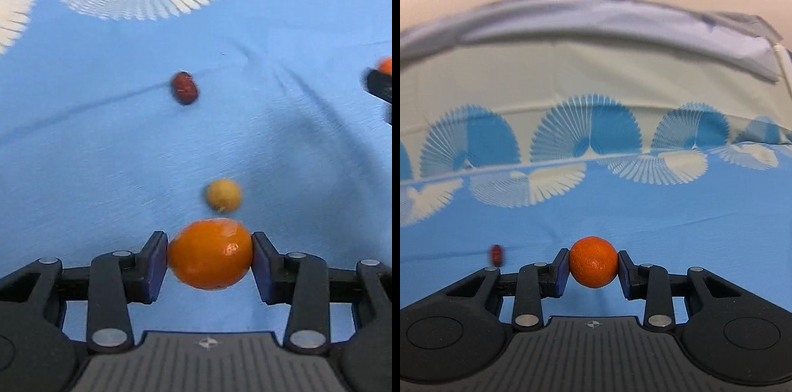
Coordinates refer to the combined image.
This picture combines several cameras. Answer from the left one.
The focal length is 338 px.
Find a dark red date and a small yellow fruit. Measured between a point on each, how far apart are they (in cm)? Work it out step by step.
Dark red date: at (184, 87), depth ~ 31.5 cm
Small yellow fruit: at (223, 194), depth ~ 25.8 cm
Difference across the image ~ 10.2 cm
Depth difference = 31.5 - 25.8 = 5.7 cm
Straight-line distance = sqrt(difference across the image**2 + depth difference**2) = sqrt(10.2**2 + 5.7**2) = 11.7 cm
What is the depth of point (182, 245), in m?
0.133
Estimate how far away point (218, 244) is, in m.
0.128
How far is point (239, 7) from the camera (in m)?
0.411
